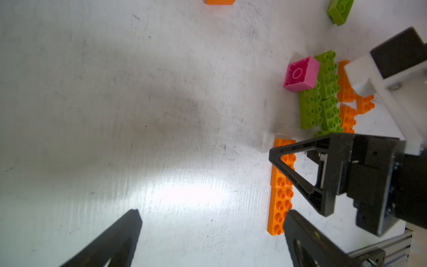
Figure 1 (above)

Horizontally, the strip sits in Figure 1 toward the right.
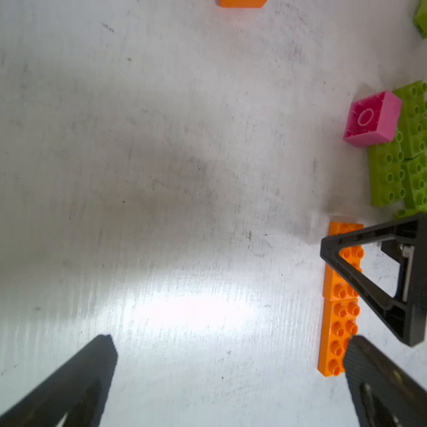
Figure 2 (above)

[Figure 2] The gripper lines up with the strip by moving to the right.
